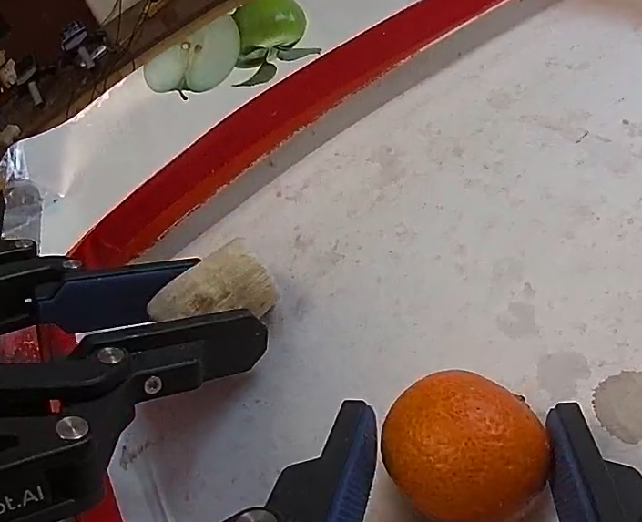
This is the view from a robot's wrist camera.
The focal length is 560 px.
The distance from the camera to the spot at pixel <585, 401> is 12.5 cm.
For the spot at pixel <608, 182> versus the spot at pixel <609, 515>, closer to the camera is the spot at pixel <609, 515>.
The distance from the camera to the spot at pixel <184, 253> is 21.7 cm.
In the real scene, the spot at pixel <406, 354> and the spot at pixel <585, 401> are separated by 5.1 cm, point to point.
